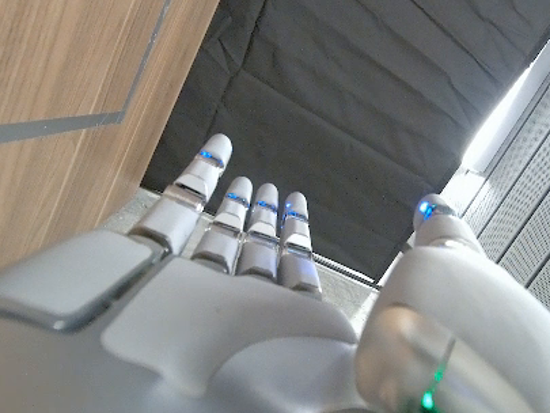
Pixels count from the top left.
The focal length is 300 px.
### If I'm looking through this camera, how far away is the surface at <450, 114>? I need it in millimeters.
893 millimeters.

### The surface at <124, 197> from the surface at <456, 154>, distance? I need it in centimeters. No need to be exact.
98 centimeters.

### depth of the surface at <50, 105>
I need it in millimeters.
325 millimeters.

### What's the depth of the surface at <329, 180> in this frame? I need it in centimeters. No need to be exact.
95 centimeters.

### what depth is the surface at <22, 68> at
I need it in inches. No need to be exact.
11 inches.

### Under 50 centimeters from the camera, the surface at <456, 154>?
No.

